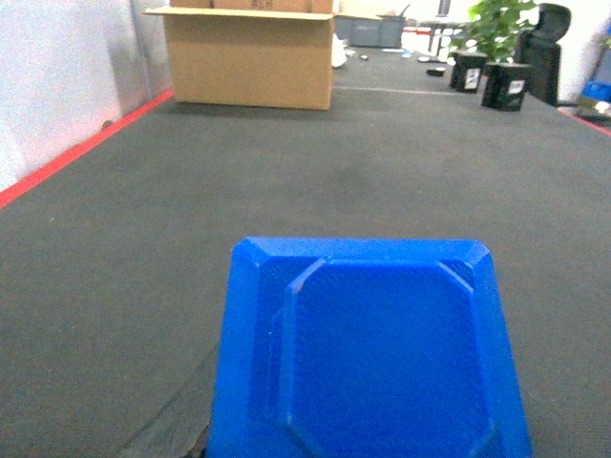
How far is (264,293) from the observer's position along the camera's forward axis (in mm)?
67

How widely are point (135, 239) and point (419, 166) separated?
55.4cm

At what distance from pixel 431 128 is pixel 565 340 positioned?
0.766m

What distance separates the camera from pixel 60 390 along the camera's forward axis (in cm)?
32.4

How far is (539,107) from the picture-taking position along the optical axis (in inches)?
51.64

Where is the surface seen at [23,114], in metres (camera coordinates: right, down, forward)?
(-0.516, -0.223, 0.682)

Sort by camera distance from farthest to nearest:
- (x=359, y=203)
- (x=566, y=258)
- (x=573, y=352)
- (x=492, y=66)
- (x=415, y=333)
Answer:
(x=492, y=66) → (x=359, y=203) → (x=566, y=258) → (x=573, y=352) → (x=415, y=333)

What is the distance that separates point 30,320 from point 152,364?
0.148 m

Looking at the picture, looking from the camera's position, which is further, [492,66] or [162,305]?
[492,66]

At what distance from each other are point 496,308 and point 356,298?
24 mm

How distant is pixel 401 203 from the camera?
64.2 centimetres

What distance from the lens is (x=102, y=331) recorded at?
0.380 m

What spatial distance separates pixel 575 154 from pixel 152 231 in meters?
0.945

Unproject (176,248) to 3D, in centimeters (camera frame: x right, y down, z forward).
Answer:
(-18.1, 1.3, 50.6)

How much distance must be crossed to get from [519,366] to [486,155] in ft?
2.073

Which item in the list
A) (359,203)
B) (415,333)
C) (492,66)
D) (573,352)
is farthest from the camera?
(492,66)

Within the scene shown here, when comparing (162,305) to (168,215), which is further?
(168,215)

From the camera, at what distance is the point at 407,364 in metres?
0.063

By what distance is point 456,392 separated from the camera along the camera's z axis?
6.1 cm

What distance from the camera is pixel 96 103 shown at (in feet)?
2.960

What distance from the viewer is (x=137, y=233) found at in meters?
0.536

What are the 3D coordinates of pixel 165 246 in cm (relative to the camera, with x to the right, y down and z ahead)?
(-19.7, 1.0, 51.0)

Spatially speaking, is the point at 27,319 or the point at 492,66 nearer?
the point at 27,319
